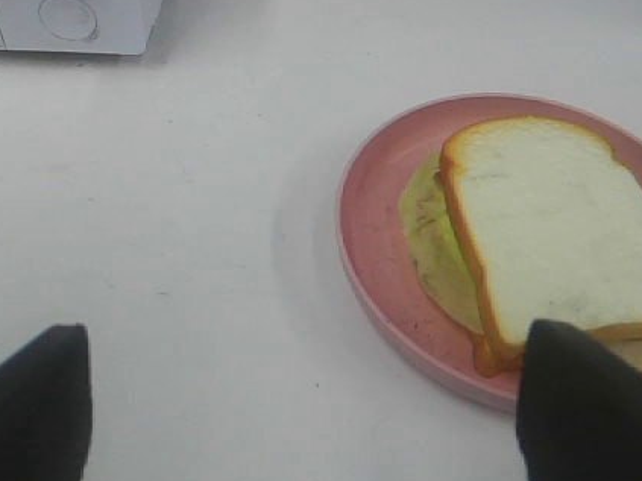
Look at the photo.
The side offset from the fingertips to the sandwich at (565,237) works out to 13.4 cm right.
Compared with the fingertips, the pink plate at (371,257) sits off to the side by 4.2 cm right.
